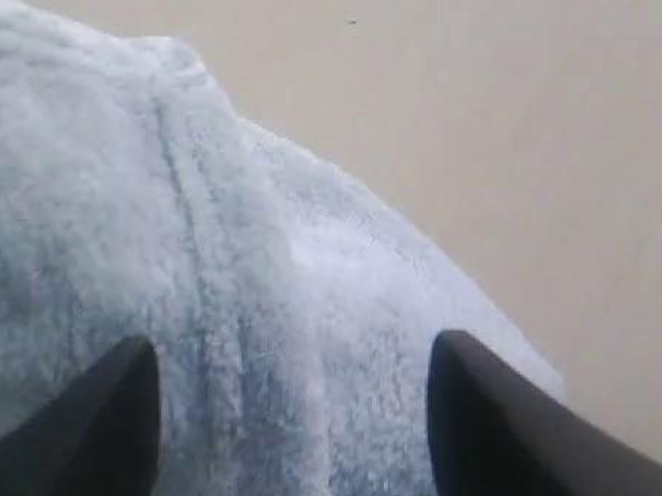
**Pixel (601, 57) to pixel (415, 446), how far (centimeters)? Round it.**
22 centimetres

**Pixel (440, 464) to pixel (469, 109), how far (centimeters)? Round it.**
22 centimetres

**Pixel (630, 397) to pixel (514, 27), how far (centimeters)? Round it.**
17 centimetres

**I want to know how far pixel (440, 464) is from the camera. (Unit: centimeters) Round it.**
12 centimetres

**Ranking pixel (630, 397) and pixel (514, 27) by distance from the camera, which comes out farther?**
pixel (514, 27)

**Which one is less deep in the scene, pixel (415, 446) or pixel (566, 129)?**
pixel (415, 446)

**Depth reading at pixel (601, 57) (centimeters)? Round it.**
30 centimetres

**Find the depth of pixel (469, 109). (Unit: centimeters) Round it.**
31 centimetres

